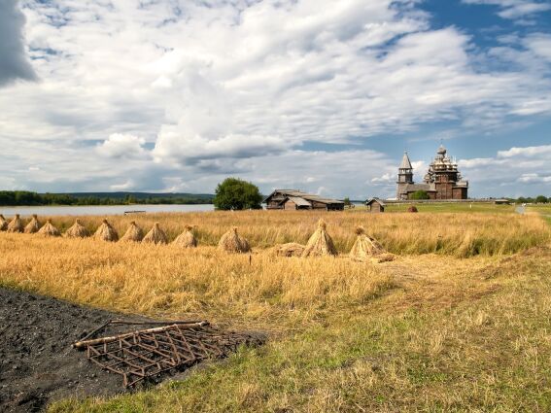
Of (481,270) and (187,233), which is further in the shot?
(187,233)

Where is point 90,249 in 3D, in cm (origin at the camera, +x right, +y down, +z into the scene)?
(-833, 194, 1911)

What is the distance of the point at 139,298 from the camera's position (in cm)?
1086

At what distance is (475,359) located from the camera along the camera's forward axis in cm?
588

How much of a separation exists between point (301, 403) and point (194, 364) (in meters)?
2.53

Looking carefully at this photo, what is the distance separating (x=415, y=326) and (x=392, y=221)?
24794mm

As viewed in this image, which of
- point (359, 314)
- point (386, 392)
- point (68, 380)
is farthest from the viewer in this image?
point (359, 314)

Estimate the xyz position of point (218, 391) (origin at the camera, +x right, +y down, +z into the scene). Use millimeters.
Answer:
(-725, 2331, 5391)

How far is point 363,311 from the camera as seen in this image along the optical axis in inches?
398

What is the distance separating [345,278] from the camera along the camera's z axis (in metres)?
12.4

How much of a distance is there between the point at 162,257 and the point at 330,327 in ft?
29.9

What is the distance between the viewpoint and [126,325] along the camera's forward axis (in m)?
8.60

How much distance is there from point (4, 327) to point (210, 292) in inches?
188

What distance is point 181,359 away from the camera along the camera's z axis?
6.91m

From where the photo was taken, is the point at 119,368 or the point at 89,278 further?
the point at 89,278

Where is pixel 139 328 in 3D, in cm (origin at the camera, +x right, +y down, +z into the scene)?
(-268, 242, 838)

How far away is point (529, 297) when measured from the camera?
9.47 metres

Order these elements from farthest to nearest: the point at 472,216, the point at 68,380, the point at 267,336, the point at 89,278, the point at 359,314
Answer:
the point at 472,216, the point at 89,278, the point at 359,314, the point at 267,336, the point at 68,380

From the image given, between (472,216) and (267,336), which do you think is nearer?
(267,336)

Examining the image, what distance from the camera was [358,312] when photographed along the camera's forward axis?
1011 centimetres

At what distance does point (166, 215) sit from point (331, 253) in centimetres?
2641

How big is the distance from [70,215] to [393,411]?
1628 inches

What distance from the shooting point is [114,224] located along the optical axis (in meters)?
31.9
